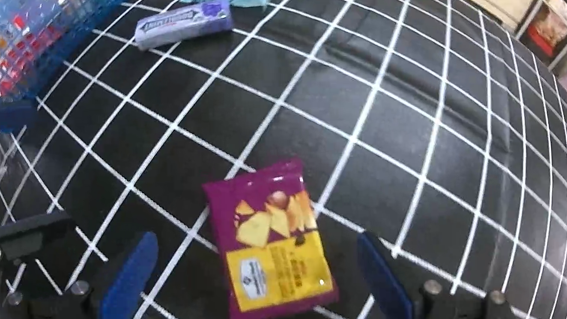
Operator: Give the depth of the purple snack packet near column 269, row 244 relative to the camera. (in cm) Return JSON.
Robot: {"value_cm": 12.1}
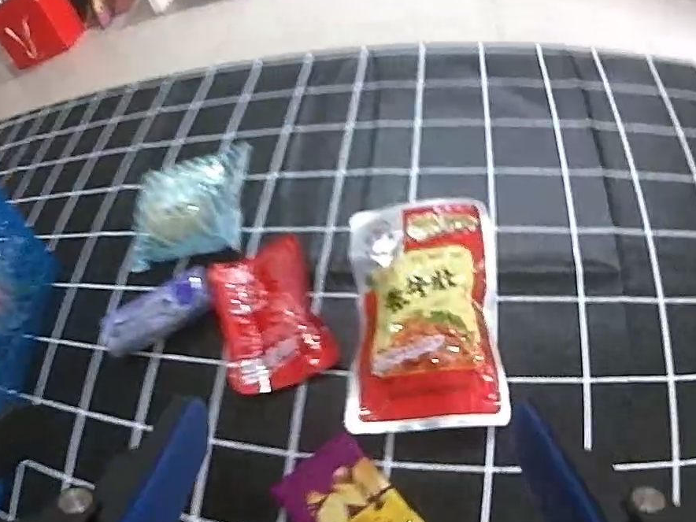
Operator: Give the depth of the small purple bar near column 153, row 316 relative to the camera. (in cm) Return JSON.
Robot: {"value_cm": 27.6}
